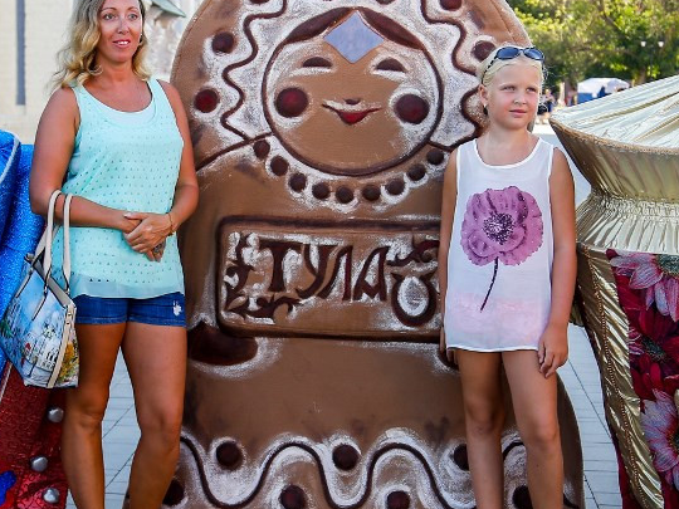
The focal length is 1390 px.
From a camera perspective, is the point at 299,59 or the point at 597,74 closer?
the point at 299,59

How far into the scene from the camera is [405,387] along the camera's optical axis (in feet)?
13.5

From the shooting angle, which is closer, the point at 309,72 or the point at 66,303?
the point at 66,303

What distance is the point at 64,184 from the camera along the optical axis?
3.69 metres

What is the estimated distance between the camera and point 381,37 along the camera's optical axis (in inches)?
162

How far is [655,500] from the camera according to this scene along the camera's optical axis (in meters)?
3.87

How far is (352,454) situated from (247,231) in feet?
2.40

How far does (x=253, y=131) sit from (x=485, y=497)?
1.27 metres

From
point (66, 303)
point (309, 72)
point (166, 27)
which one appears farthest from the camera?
point (166, 27)

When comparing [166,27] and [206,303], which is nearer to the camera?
[206,303]

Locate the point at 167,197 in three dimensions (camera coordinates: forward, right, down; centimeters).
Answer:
(380, -47, -16)

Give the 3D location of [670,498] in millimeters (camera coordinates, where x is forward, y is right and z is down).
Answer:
(3832, 904, 667)

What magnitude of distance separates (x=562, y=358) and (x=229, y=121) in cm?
123

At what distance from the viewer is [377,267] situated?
4.10 m

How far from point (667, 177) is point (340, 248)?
1012 millimetres

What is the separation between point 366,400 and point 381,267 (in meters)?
0.40

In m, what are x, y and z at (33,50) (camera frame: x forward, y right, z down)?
(13.03, -2.90, -1.93)

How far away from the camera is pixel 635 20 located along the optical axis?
151 feet

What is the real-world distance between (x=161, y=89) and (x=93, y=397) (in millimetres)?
872

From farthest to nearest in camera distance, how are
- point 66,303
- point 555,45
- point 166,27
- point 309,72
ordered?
point 555,45
point 166,27
point 309,72
point 66,303

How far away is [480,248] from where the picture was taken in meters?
3.73

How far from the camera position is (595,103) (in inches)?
155

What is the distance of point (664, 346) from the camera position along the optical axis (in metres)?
3.67
